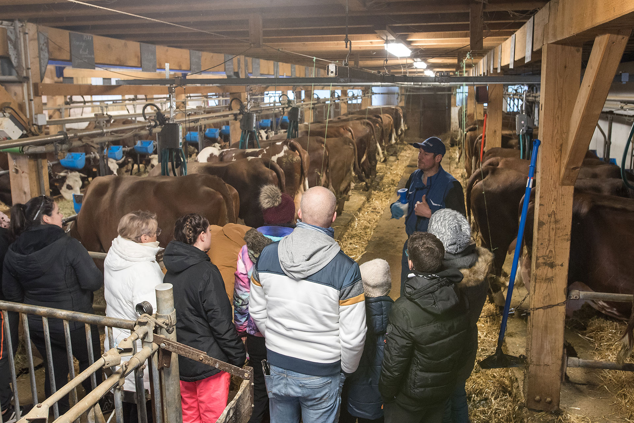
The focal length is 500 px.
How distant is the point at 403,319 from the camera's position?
92.8 inches

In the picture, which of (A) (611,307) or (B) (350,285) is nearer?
(B) (350,285)

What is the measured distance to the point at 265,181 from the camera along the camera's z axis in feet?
21.6

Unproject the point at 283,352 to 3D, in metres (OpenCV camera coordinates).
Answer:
(-0.17, 0.71, 2.51)

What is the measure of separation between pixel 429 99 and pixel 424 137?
66.2 inches

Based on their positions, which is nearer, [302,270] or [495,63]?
[302,270]

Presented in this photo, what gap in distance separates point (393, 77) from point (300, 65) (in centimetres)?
921

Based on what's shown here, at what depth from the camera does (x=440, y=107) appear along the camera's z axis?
71.3 feet

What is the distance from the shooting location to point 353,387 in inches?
107

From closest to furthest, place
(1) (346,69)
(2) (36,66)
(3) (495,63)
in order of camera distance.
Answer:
(1) (346,69) → (2) (36,66) → (3) (495,63)

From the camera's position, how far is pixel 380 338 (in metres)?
2.63

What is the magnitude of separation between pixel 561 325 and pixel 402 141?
17721 mm

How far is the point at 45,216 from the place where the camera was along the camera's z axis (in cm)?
316

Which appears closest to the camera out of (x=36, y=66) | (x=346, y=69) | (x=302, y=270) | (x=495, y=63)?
(x=302, y=270)

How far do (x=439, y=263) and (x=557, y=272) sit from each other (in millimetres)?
1477

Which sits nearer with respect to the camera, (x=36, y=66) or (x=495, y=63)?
(x=36, y=66)

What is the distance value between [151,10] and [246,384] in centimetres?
377

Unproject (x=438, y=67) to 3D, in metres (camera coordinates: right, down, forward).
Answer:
(4.09, -4.88, 16.84)

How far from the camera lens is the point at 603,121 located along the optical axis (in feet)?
36.8

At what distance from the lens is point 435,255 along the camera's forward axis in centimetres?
241

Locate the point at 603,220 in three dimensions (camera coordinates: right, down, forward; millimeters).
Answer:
(2659, 81, 4637)

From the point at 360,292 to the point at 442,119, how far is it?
20626mm

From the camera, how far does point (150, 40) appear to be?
21.9ft
